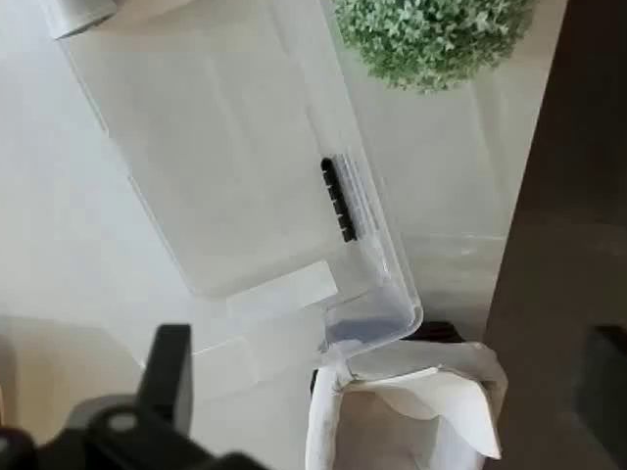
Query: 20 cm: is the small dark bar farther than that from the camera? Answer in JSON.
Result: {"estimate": true}
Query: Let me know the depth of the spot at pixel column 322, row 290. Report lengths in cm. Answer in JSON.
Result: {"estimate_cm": 57.3}
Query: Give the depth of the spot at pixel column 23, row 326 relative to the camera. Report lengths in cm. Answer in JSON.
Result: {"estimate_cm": 59.3}
